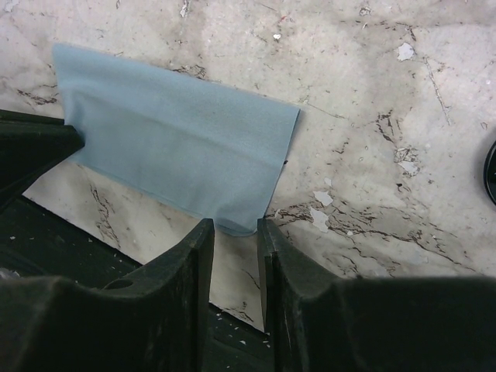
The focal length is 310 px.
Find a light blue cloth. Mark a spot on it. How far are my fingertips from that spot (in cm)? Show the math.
Where the fingertips would meet: pixel (235, 225), depth ≈ 14.9 cm
Light blue cloth: pixel (200, 145), depth ≈ 15.4 cm
Ahead = object depth - fingertip depth = 15.4 - 14.9 = 0.5 cm
Right of the fingertips ≈ -1.8 cm
Down from the fingertips ≈ -3.9 cm
Straight-line distance = √(ahead² + right² + down²) = √(0.5² + (-1.8)² + (-3.9)²) = 4.3 cm
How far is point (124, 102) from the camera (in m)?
0.162
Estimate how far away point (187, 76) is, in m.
0.148
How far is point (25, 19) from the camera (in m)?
0.171
